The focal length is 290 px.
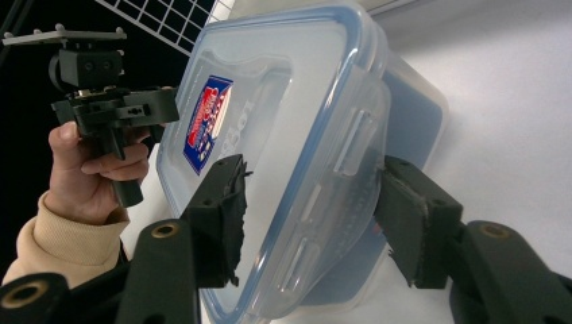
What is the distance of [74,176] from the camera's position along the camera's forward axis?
283 mm

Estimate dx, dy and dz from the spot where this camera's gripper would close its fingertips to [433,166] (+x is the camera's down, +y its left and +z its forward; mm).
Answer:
(-4, -60, 23)

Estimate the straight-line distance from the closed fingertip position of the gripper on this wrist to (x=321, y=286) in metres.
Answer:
0.050

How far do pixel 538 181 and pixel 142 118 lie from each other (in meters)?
0.233

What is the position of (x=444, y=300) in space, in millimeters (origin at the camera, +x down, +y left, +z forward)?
(54, -62, 114)

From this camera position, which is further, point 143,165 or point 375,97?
point 143,165

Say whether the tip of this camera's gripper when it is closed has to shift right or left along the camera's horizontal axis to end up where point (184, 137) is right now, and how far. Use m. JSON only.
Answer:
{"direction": "left", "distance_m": 0.080}

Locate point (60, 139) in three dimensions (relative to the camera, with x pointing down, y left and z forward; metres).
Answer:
(-0.018, 0.186, 0.239)

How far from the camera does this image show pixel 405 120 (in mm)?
115

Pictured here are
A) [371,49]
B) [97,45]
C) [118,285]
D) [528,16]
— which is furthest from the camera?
[97,45]

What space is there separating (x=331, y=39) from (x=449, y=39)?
0.083 meters

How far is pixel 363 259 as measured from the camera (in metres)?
0.131

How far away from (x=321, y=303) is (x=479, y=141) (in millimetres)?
98

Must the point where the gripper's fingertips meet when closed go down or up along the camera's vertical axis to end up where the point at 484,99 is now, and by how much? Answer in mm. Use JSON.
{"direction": "up", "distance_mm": 34}

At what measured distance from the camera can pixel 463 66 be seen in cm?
13.9

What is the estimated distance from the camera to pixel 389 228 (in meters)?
0.085

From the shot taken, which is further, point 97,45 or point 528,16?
point 97,45

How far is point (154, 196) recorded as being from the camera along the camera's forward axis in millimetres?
440

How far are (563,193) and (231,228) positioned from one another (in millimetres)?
110

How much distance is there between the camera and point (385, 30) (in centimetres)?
18.9

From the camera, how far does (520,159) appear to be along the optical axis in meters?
0.110

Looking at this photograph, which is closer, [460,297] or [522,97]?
[460,297]

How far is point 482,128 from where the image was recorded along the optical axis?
124 millimetres

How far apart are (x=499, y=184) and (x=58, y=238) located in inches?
15.37

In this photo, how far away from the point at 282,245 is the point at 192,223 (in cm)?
3.4

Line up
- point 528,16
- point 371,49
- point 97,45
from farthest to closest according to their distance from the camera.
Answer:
point 97,45, point 528,16, point 371,49

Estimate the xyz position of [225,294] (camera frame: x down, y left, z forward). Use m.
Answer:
(0.049, 0.022, 0.107)
